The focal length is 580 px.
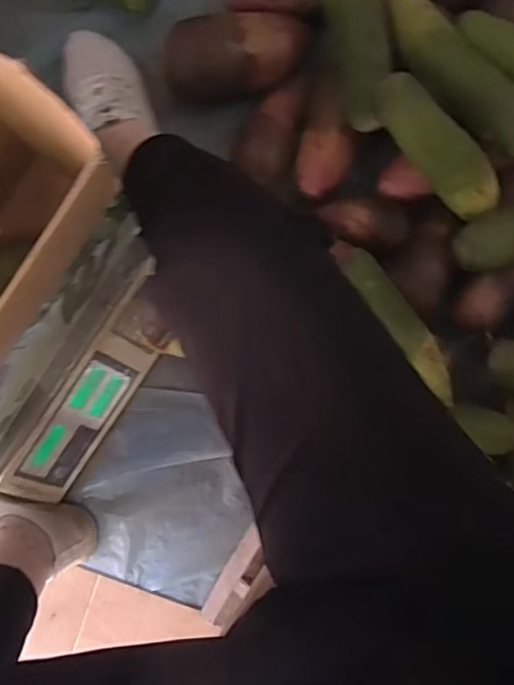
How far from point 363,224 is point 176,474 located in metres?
0.380

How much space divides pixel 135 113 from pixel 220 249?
0.333 metres

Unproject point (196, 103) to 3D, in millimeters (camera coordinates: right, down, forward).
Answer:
(-79, -293, 728)

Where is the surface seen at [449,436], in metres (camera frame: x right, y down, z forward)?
(0.137, 0.070, 0.441)

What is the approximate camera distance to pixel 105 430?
0.702 meters

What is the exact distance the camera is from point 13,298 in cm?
35.3

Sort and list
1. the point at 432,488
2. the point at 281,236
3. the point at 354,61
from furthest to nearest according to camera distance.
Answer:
the point at 354,61
the point at 432,488
the point at 281,236

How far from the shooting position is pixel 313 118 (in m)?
0.692

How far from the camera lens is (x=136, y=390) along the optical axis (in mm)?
712

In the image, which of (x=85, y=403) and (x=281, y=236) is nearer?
(x=281, y=236)

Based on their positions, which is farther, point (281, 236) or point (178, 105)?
point (178, 105)

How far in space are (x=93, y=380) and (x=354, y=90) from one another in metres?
0.423

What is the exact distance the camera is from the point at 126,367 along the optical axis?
685mm

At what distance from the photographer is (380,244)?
0.688 m

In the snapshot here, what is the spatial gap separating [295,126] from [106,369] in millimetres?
360

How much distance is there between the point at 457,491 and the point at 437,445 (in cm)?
3.8

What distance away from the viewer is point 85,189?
352 mm

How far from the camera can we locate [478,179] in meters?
0.643

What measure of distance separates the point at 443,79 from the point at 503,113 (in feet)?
0.234

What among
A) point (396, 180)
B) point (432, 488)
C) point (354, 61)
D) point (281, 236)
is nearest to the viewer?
point (281, 236)

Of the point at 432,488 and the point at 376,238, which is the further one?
the point at 376,238

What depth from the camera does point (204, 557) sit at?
74.4 cm

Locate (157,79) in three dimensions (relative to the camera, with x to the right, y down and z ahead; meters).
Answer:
(-0.123, -0.313, 0.701)
